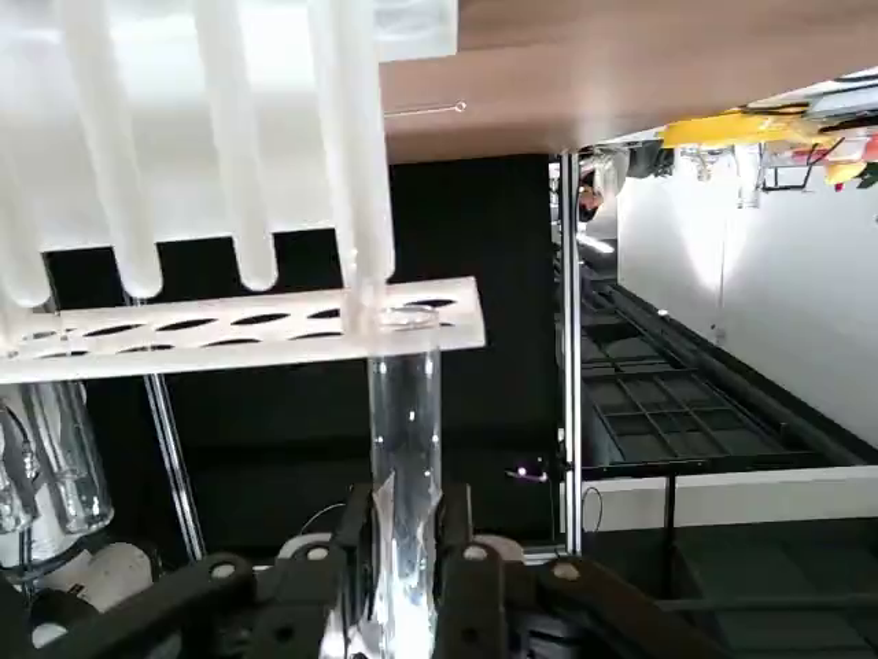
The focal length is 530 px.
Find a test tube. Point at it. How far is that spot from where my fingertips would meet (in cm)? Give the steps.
Where the fingertips would meet: at (413, 510), depth: about 15.6 cm
Test tube: at (404, 360), depth: about 12.9 cm
Forward = object depth - fingertip depth = 12.9 - 15.6 = -2.7 cm
Right of the fingertips: about -0.1 cm
Down from the fingertips: about -4.5 cm
Straight-line distance = sqrt(forward^2 + right^2 + down^2) = sqrt((-2.7)^2 + (-0.1)^2 + (-4.5)^2) = 5.2 cm
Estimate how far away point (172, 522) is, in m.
1.587
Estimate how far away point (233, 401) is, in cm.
151.0
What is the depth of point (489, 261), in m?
1.395
